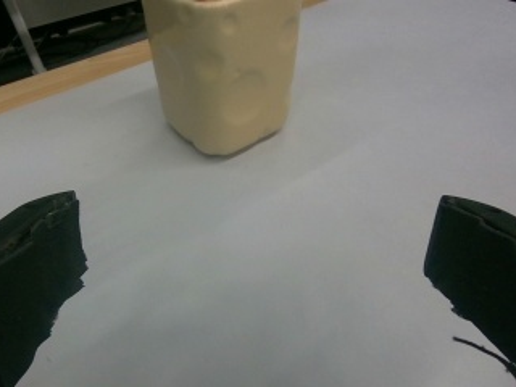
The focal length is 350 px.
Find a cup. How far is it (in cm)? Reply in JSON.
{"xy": [226, 73], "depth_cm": 20.9}
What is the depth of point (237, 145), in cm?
25.6
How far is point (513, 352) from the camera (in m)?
0.07
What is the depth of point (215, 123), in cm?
23.4
